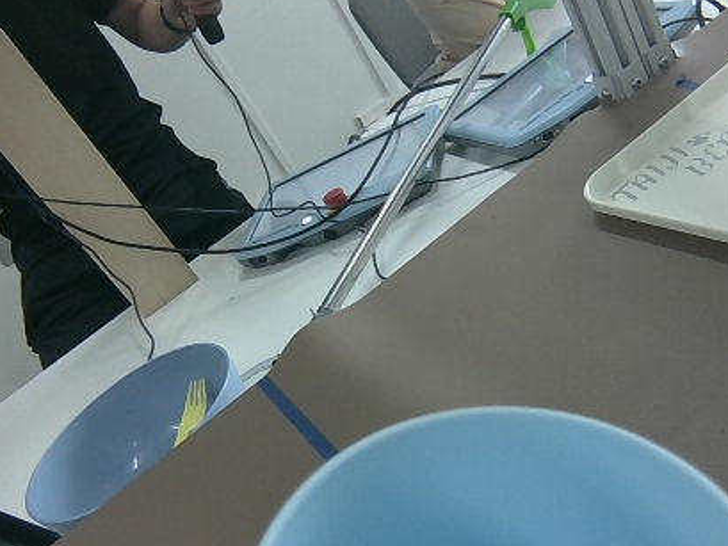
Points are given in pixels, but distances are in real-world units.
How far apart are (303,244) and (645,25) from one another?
0.528 m

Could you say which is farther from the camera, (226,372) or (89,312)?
(89,312)

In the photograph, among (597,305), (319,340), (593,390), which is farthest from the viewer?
(319,340)

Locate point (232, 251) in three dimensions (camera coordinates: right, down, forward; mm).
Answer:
(-166, -26, 1076)

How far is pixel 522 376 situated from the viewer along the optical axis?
1.506ft

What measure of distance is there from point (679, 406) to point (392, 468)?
24.9 centimetres

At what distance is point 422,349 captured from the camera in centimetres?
53.8

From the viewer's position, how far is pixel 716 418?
1.180ft

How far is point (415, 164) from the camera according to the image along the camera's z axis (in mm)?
980

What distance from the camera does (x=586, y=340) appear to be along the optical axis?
45.5 centimetres

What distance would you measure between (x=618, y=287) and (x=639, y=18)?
0.289 meters

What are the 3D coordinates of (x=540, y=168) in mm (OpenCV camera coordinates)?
(142, -85, 664)

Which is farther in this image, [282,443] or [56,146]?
[56,146]

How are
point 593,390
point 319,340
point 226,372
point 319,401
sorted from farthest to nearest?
point 226,372 > point 319,340 > point 319,401 > point 593,390

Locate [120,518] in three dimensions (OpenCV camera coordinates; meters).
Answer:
(-0.164, 0.166, 0.567)

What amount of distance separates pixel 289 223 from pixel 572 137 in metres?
0.508

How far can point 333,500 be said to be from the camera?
6.71 inches

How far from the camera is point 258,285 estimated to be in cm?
105.7

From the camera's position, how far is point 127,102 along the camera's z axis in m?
1.591

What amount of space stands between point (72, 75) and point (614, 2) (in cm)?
111.0

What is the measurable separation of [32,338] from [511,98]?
902 mm

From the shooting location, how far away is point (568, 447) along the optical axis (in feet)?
0.551

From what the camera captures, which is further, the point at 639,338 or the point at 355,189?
the point at 355,189
